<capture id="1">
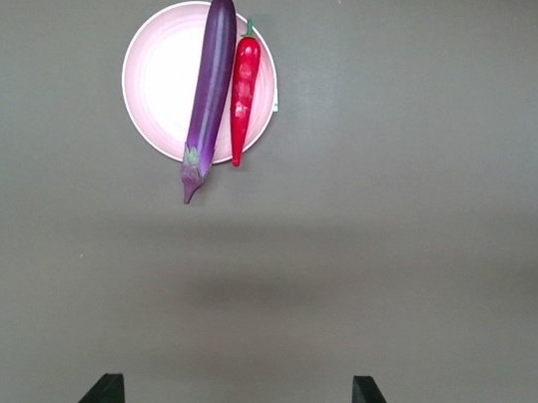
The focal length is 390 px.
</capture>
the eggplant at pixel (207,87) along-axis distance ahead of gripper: 314 mm
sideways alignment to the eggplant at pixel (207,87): 59 mm to the left
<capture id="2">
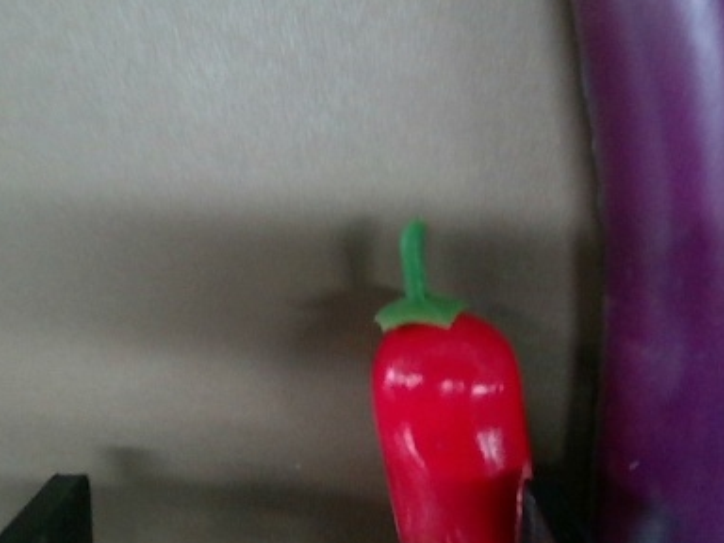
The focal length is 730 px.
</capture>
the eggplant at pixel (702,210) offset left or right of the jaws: 76 mm to the right
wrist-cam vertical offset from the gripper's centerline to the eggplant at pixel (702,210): 66 mm up
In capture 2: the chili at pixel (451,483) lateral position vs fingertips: 29 mm to the right
